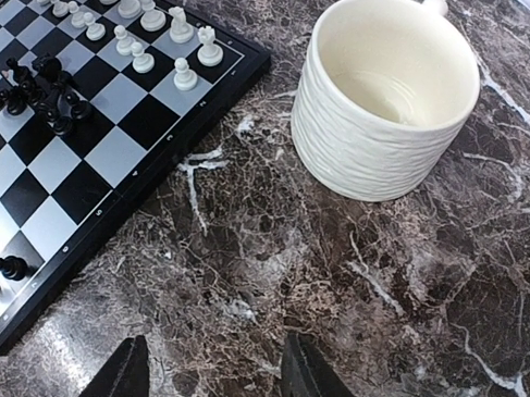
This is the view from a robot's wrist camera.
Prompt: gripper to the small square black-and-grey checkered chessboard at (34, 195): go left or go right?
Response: left

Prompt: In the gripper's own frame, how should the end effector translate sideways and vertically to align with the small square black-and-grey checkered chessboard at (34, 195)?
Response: left: 12.3 cm, then down: 3.1 cm

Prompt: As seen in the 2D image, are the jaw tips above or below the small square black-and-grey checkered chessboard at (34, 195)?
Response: below

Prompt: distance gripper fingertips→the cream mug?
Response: 19.9 cm

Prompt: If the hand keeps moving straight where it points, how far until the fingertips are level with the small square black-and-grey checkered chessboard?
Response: 13.8 cm

